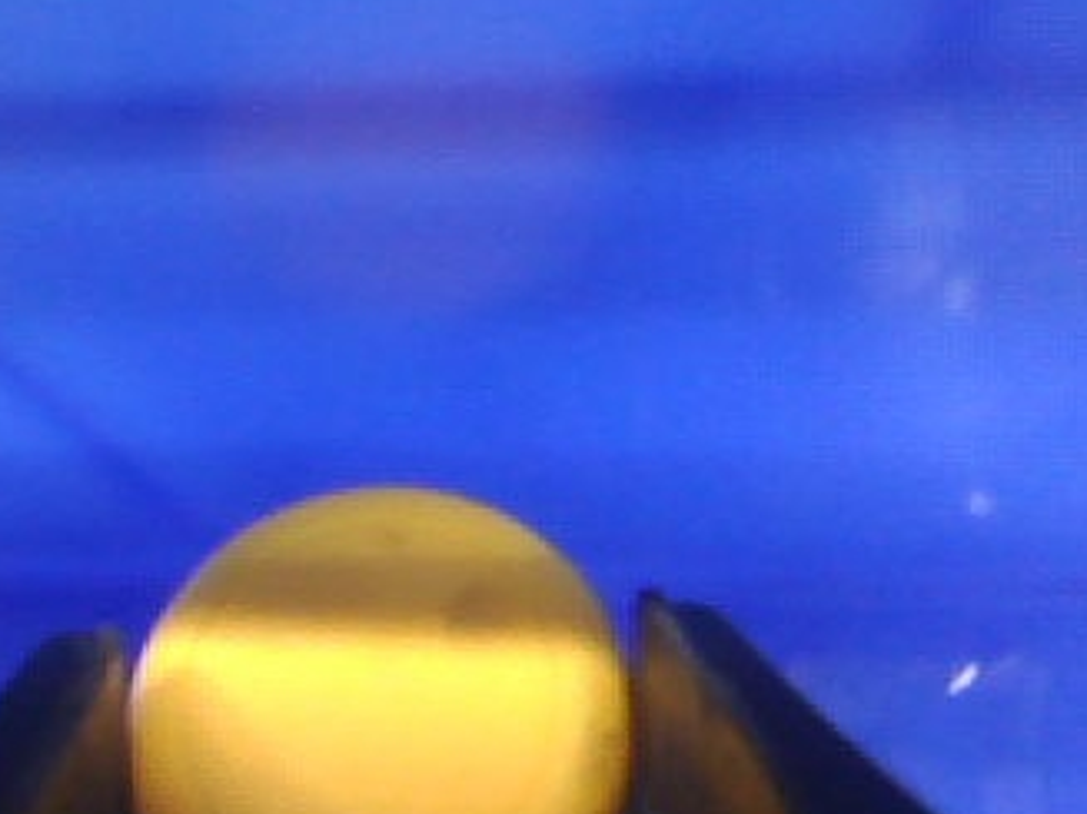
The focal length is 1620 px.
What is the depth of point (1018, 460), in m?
0.133
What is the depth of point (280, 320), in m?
0.112
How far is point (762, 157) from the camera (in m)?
0.086
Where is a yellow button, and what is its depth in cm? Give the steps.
Pixel: (377, 699)
Opposite edges: (134, 740), (626, 740)
Size in the image = 626 - 134 = 492 px
Physical size ≈ 3.2 cm
Depth = focal length × physical size / size in the image = 1620 × 3.2 / 492 = 10.5 cm
